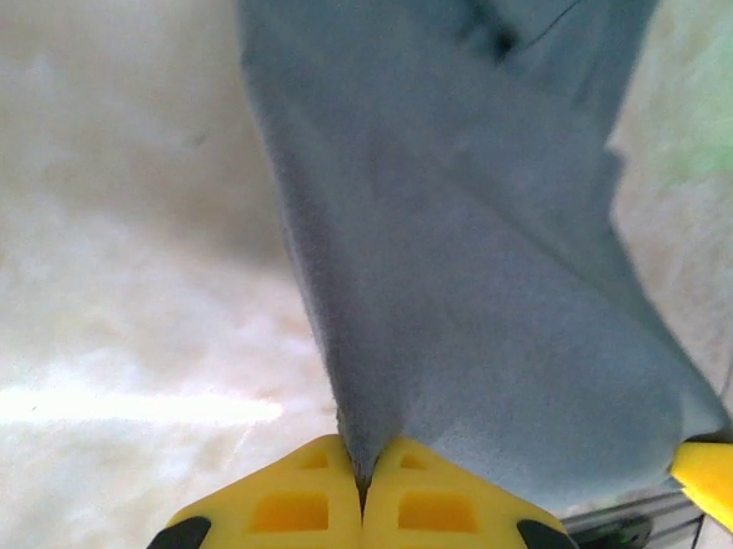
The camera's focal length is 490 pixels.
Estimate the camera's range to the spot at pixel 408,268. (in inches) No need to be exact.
~8 in.
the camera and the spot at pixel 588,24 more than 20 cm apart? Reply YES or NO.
YES.
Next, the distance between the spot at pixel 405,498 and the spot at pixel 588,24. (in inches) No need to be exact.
~11 in.
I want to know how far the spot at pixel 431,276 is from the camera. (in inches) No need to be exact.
~8 in.
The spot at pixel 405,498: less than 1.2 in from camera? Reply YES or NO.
NO.
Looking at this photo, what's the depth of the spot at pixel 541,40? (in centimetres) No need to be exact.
~25 cm.
